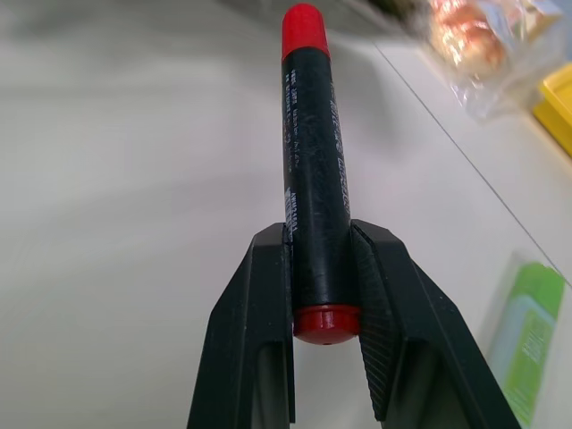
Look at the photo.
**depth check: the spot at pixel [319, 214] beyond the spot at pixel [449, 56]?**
nope

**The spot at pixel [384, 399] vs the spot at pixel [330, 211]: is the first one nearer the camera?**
yep

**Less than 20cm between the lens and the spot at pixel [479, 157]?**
nope

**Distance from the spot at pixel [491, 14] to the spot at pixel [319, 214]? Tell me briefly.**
Close to 35.0cm.

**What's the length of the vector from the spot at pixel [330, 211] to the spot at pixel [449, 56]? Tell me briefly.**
roughly 31.4cm

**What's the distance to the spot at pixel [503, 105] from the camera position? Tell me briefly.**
Around 34.9cm.

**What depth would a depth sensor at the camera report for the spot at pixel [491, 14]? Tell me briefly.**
Looks like 32.4cm.

